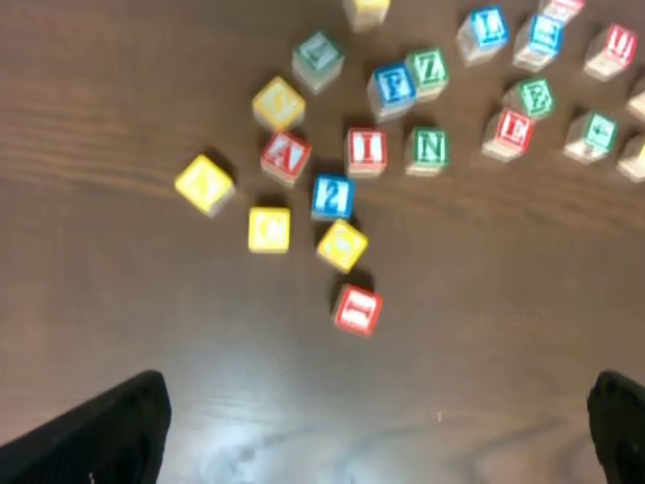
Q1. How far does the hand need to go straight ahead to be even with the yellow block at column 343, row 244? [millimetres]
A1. I'd say 234 millimetres.

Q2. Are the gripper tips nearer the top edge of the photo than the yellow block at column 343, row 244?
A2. No.

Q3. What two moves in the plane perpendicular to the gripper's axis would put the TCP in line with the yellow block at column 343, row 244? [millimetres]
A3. Aligning the claw with the yellow block at column 343, row 244 in the gripper frame takes 25 millimetres to the left and 78 millimetres down.

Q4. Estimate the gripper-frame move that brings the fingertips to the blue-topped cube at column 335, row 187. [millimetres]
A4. It's 31 millimetres to the left, 39 millimetres down and 253 millimetres forward in the gripper's frame.

